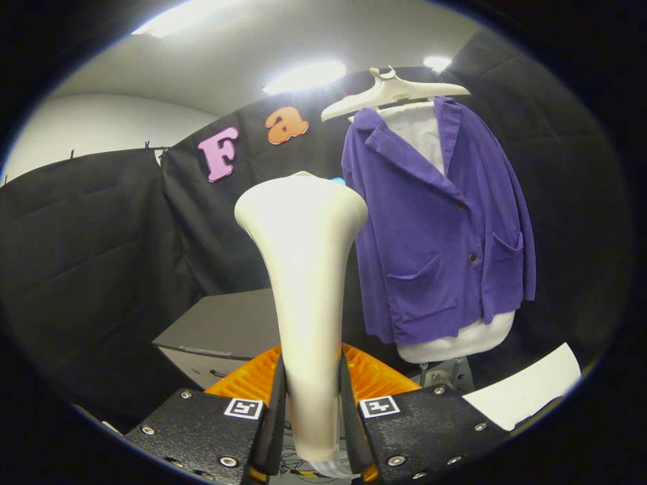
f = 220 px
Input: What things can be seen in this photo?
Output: A purple jacket on a white hanging form, a white handheld object in a gripper, a pink letter F, an orange letter a, black curtains, a grey box-like unit and ceiling lights.
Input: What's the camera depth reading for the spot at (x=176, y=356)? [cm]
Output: Approx. 39.6 cm.
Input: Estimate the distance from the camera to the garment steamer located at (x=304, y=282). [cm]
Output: Approx. 11.6 cm.
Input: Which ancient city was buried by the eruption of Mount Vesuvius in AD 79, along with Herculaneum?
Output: Pompeii
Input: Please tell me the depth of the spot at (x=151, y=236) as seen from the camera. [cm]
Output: Approx. 92.5 cm.
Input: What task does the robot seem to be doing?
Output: Probably steaming a hanging jacket
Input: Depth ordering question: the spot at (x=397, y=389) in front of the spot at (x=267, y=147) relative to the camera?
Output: Yes.
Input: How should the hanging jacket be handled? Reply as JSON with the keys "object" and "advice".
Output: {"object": "jacket", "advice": "Hold the fabric gently and avoid pulling it off the hanger."}
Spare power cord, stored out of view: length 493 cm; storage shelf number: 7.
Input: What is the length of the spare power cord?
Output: The spare power cord is 493 cm long.
